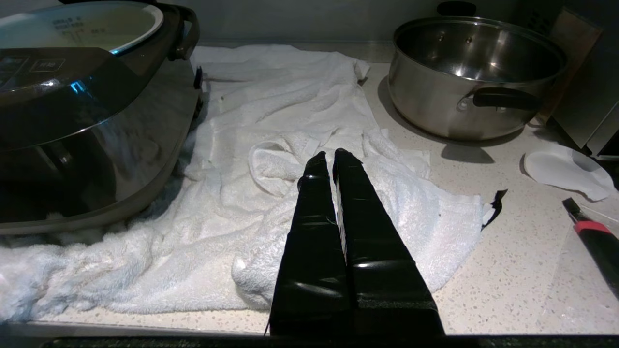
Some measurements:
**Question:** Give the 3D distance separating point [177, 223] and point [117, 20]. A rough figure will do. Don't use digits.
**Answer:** Thirty-five centimetres.

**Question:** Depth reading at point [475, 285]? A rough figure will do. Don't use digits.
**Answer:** Thirty-three centimetres.

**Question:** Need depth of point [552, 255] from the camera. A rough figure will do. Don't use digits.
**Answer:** Thirty-five centimetres.

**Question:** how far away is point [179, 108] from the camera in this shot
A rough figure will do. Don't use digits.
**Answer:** Forty centimetres.

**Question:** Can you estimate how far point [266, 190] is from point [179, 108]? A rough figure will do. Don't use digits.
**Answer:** Fifteen centimetres.

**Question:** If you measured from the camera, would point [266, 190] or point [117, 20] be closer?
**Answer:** Point [266, 190].

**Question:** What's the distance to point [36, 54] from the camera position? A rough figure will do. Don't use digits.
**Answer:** Twenty-six centimetres.

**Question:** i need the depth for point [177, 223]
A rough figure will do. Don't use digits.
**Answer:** Thirty-seven centimetres.

